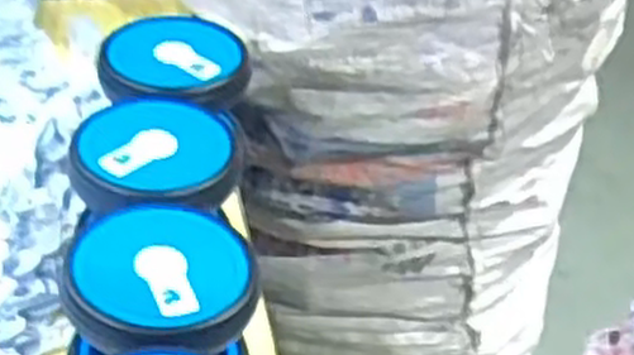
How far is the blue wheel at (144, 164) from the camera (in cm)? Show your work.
Edges: (68, 159), (239, 151)
Actual size ~ 13.3 cm
Apparent size = sqrt((239 - 68)**2 + (159 - 151)**2) = 171 px
Focal length ~ 980 px
Distance from the camera = focal length * actual size / apparent size = 980 * 13.3 / 171 = 76.2 cm
